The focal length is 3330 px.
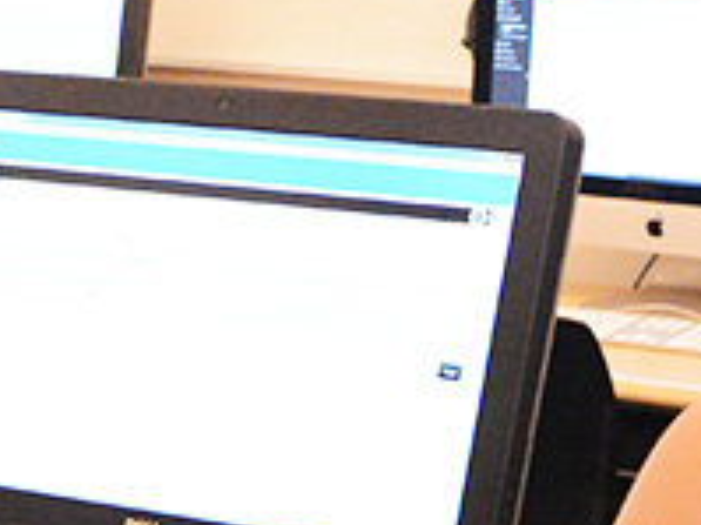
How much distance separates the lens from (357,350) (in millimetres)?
2090

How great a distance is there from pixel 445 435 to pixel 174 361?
18cm

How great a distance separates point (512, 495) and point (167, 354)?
237 millimetres

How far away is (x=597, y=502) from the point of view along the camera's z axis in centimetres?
302

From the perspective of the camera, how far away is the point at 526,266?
2.05 meters

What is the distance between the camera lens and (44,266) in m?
2.18

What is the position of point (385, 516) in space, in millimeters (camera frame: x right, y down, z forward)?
(20, 154, 2081)

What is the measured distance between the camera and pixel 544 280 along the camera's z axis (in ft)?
6.71

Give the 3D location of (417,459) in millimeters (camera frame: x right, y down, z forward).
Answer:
(38, 119, 2070)

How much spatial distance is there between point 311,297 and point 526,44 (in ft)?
6.72

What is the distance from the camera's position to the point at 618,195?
4063mm

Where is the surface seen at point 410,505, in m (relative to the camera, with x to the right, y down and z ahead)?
(0.03, 0.15, 2.07)

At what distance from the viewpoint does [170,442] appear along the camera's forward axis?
214 cm

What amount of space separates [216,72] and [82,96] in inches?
108

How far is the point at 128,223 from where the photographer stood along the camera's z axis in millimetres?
2154

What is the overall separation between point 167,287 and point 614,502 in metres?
1.29

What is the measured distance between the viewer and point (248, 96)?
2135mm
